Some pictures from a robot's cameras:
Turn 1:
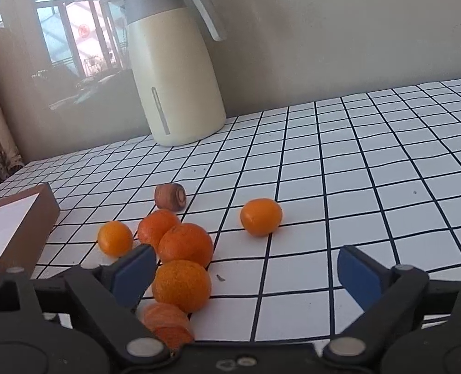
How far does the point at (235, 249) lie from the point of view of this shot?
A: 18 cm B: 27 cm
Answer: B
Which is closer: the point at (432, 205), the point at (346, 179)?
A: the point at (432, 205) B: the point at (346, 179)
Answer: A
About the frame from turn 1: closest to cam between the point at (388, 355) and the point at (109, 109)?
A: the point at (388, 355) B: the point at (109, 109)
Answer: A
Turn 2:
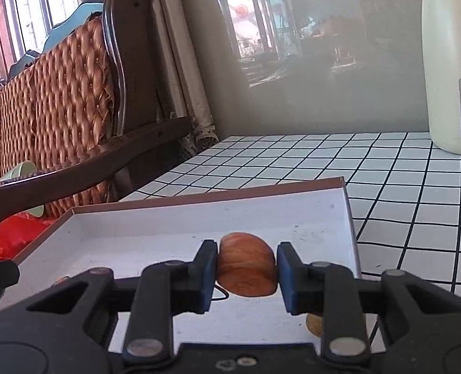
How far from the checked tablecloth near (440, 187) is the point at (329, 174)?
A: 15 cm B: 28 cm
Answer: A
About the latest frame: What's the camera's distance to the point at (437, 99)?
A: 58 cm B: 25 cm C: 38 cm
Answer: C
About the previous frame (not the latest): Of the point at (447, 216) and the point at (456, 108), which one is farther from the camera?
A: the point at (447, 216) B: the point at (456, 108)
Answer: B
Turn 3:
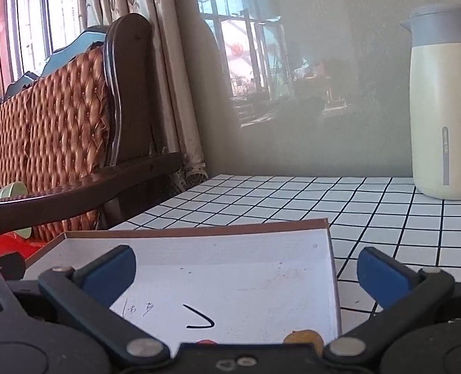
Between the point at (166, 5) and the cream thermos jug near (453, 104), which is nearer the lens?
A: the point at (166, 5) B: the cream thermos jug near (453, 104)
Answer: B
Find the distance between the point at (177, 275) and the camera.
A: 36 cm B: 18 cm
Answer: A
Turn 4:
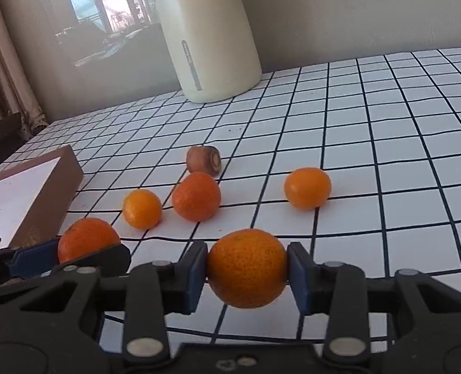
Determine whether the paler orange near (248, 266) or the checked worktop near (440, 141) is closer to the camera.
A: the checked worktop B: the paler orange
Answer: B
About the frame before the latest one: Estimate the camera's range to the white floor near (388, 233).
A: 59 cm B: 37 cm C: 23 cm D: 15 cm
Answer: B
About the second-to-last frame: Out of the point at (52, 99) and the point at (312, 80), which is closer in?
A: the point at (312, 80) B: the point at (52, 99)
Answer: A
